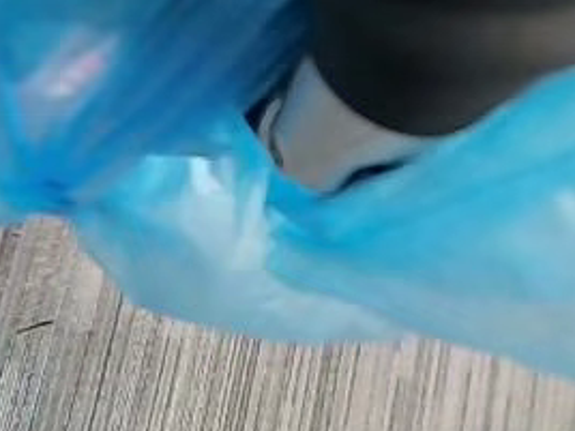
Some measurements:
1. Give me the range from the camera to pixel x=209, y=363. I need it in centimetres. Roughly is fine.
about 72 centimetres
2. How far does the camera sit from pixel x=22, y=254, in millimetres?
about 583 millimetres
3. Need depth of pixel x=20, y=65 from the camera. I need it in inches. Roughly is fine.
about 4 inches
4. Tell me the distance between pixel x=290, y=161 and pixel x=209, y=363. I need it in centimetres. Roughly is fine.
about 64 centimetres
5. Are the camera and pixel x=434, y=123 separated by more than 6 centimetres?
yes
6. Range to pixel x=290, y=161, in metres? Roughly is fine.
about 0.10 metres
